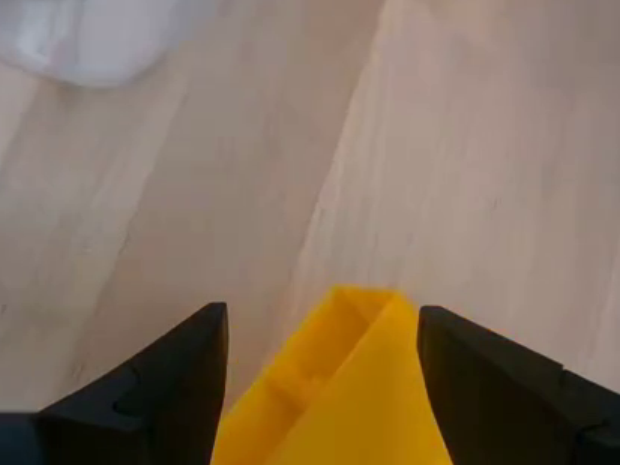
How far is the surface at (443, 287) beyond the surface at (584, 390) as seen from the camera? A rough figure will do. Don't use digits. Ten centimetres.
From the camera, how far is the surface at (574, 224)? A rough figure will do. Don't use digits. Twenty-one centimetres.
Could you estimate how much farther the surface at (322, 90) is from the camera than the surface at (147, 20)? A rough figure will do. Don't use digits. Three centimetres.
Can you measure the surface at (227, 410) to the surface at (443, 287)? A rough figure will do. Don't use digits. Eight centimetres.
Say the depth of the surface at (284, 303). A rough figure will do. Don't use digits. Fourteen centimetres.
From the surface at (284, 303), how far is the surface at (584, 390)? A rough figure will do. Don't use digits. Eight centimetres.
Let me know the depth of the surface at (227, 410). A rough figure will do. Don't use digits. Thirteen centimetres.
